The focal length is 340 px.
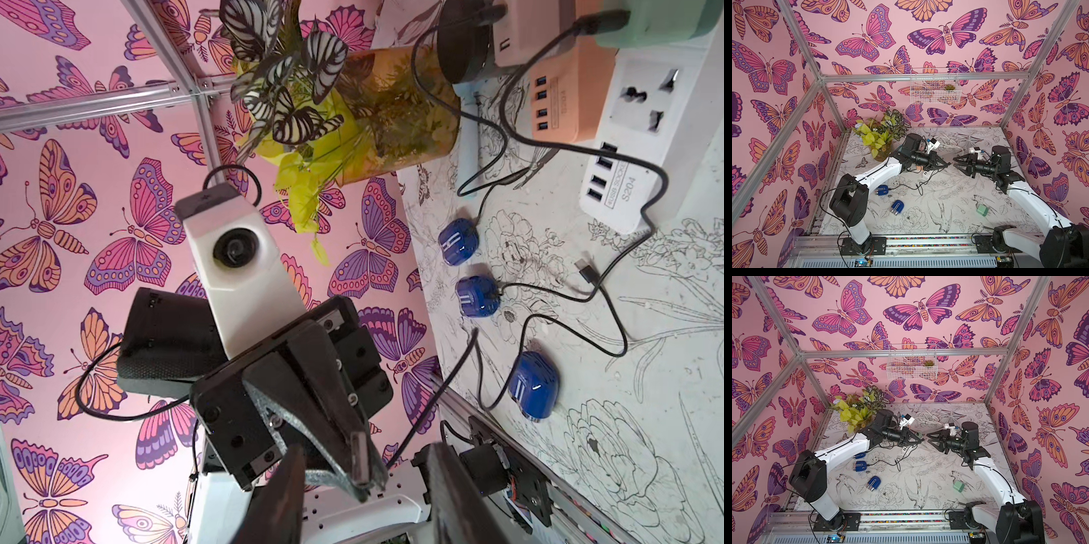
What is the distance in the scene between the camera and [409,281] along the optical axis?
2.834 feet

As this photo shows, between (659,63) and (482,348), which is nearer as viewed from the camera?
(659,63)

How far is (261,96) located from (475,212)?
0.985ft

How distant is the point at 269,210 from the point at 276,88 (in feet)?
1.663

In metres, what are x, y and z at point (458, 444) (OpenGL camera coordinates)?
(0.213, -0.352, -0.756)

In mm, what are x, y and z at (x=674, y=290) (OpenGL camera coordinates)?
(216, -12, -235)

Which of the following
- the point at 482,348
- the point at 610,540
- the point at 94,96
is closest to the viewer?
the point at 610,540

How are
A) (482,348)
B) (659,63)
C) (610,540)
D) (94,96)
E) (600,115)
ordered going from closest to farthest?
(659,63)
(600,115)
(610,540)
(482,348)
(94,96)

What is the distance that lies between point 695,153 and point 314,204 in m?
0.373

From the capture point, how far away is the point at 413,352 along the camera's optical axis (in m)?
0.866

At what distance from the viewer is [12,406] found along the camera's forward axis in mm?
746

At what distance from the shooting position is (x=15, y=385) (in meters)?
0.747

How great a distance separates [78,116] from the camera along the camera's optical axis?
0.739m

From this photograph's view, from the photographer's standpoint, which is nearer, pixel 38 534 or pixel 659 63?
pixel 659 63

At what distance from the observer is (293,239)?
32.43 inches

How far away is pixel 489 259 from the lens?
46.5 cm

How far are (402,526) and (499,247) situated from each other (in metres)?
0.405

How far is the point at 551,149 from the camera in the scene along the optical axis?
1.024 feet

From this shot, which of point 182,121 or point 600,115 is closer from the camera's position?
point 600,115

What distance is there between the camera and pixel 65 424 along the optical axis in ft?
2.501

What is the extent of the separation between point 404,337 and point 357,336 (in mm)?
659

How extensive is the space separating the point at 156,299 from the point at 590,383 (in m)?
0.385

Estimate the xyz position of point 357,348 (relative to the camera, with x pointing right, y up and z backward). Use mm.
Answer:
(-2, -46, -223)
